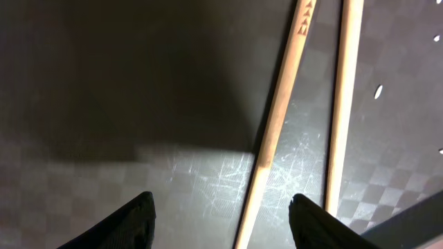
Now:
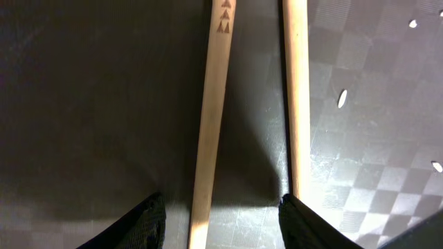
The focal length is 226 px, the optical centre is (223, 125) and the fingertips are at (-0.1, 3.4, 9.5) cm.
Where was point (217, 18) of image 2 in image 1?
[299, 23]
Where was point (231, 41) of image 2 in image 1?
[305, 41]
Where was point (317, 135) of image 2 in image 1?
[355, 120]
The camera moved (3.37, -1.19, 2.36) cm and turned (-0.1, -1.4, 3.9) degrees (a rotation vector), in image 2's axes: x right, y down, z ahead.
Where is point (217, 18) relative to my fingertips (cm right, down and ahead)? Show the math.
Same point in image 1: (299, 23)
Lens distortion: small
With the camera's turn undone = (299, 23) rotated by (0.1, 1.4, -3.9) degrees = (298, 17)
Disparity in x = 298 - 217 = 81 px
Pixels from centre = 298 - 223 = 75 px
Depth = (focal length · move right - pixels from centre · move ahead) / disparity = (226 · 3.37 - 75 · 2.36) / 81 = (761.62 - 177) / 81 = 584.62 / 81 = 7.2 cm
Right of the camera = (x - centre x) · depth / focal length = (217 - 223) · 7.2 / 226 = -0.2 cm
Down from the camera = (y - centre y) · depth / focal length = (18 - 125) · 7.2 / 226 = -3.4 cm
From the fingertips = (right, down, depth) - fingertips = (-0.2, -3.4, 7.2) - (-0.1, 3.4, 9.5) = (-0.1, -6.8, -2.3) cm
Between the fingers? no
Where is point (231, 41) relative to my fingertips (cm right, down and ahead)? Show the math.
Same point in image 1: (305, 41)
Lens distortion: small
With the camera's turn undone = (305, 41) rotated by (0.1, 1.4, -3.9) degrees = (305, 34)
Disparity in x = 305 - 231 = 74 px
Pixels from centre = 305 - 223 = 82 px
Depth = (focal length · move right - pixels from centre · move ahead) / disparity = (226 · 3.37 - 82 · 2.36) / 74 = (761.62 - 193.52) / 74 = 568.1 / 74 = 7.7 cm
Right of the camera = (x - centre x) · depth / focal length = (231 - 223) · 7.7 / 226 = 0.3 cm
Down from the camera = (y - centre y) · depth / focal length = (41 - 125) · 7.7 / 226 = -2.9 cm
From the fingertips = (right, down, depth) - fingertips = (0.3, -2.9, 7.7) - (-0.1, 3.4, 9.5) = (0.4, -6.3, -1.8) cm
Between the fingers? no
